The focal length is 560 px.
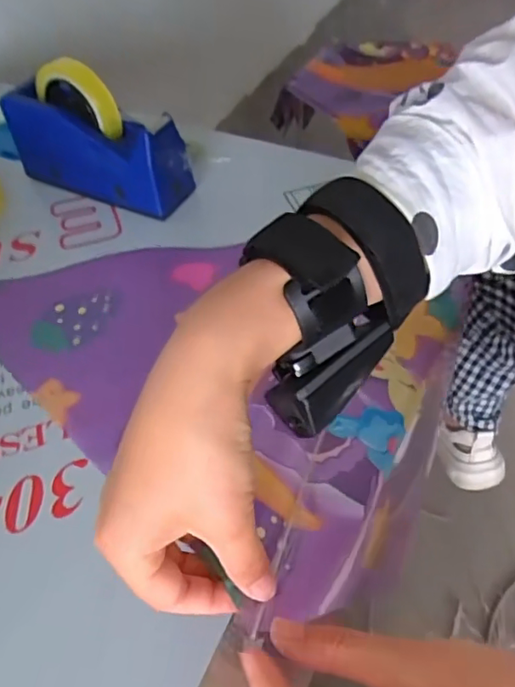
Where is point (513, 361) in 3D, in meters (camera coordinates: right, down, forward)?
(0.329, 0.024, 0.692)

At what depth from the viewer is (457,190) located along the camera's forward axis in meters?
0.247

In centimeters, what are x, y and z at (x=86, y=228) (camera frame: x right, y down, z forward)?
(-19.6, -13.0, 66.7)

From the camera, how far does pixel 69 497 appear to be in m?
0.429

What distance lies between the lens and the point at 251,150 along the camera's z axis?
0.765 metres

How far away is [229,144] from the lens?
0.768m

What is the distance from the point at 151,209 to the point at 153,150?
67 millimetres

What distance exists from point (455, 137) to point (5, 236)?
55.2 cm

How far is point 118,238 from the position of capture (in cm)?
64.6

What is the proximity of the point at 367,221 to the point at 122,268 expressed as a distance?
1.371 feet

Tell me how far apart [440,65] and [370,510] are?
1.012 m

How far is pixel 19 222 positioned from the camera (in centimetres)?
67.3

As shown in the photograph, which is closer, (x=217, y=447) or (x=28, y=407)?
(x=217, y=447)

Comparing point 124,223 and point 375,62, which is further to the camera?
point 375,62

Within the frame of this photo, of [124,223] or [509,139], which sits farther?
[124,223]

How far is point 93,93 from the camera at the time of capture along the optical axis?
63.1 cm

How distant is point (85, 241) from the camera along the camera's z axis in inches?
25.40

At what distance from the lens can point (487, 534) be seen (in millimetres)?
850

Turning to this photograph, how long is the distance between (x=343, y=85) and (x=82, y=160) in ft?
1.717

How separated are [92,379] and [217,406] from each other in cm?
31.8

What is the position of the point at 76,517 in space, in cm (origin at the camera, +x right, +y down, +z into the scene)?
(-13.6, 13.1, 41.7)

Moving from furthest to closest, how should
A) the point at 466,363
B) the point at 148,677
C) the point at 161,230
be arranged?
1. the point at 466,363
2. the point at 161,230
3. the point at 148,677

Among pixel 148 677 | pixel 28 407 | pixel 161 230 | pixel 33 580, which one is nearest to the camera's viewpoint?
pixel 148 677
